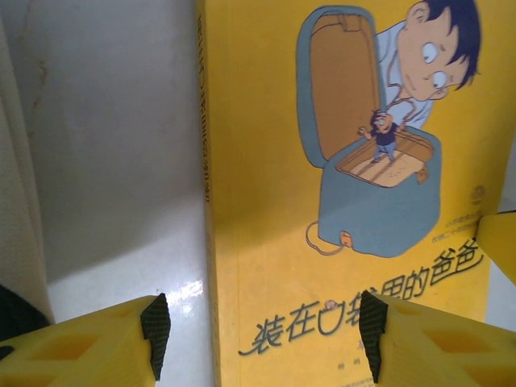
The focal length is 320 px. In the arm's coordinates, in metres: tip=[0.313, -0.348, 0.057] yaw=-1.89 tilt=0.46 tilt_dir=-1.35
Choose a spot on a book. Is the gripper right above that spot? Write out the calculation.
Book: at (322, 201)
Spot straight below the gripper: (234, 271)
Gap right in the picture ~ 0.037 m
Gap up in the picture ~ 0.023 m
Picture right, in the arm's axes = (cos(yaw), sin(yaw)) = (cos(-1.89), sin(-1.89)) = (-0.314, -0.949)
Picture up, in the arm's axes = (-sin(yaw), cos(yaw)) = (0.949, -0.314)
Move = gap right * picture right + gap up * picture up = 0.037 * (-0.314, -0.949) + 0.023 * (0.949, -0.314) = (0.010, -0.042) m
New position = tip + move = (0.313, -0.348) + (0.010, -0.042) = (0.323, -0.390) m
Length of the move = sqrt(0.010**2 + (-0.042)**2) = 0.043 m
Lined up (within 0.02 m)? 0.043 >= 0.02, so no
